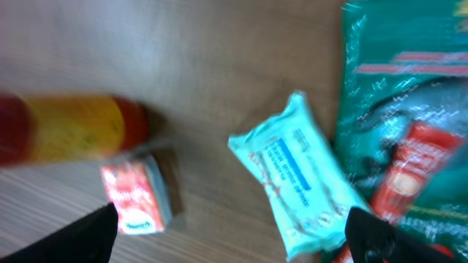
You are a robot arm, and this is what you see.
fingertips—the green bag seen at (395, 80) distance? Report lengths in m.
=> 0.178 metres
How far ahead of the fingertips is the light-blue packet seen at (300, 182), measured along the gripper's pointing direction? Report lengths in m.
=> 0.090 metres
Align with the light-blue packet seen at (300, 182): left or right?
=> Right
